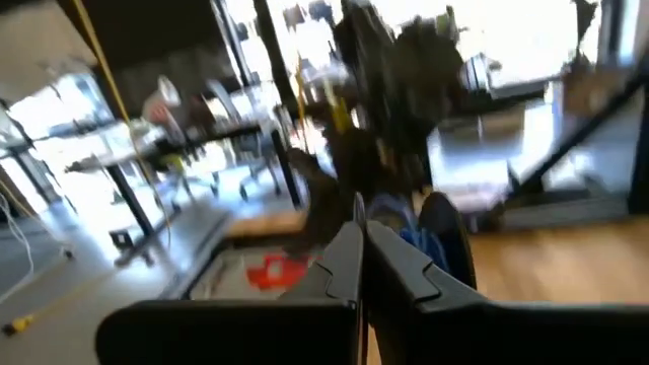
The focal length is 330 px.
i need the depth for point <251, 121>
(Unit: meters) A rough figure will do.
1.86 m from the camera.
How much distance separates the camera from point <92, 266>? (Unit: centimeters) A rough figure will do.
The camera is 254 cm from point <92, 266>.
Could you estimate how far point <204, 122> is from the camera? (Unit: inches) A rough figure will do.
I'd estimate 85 in.
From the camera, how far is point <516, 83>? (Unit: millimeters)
Point <516, 83> sits about 824 mm away.
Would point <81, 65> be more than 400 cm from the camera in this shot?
No
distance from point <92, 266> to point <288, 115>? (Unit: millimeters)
They're about 2469 mm apart.
